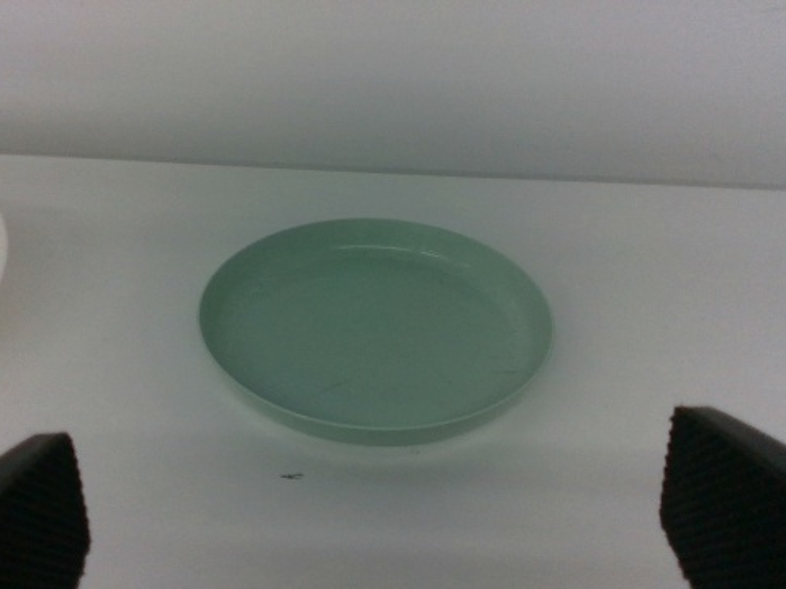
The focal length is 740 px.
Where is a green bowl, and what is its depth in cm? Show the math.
Position in the image: (375, 324)
Endpoints: (202, 332), (551, 332)
Span in pixels = 551 - 202 = 349 px
Actual span ~ 19.0 cm
Depth = focal length * actual span / span in pixels = 740 * 19.0 / 349 = 40.3 cm
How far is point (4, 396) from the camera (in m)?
0.357
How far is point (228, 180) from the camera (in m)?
0.562
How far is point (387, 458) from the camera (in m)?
0.338
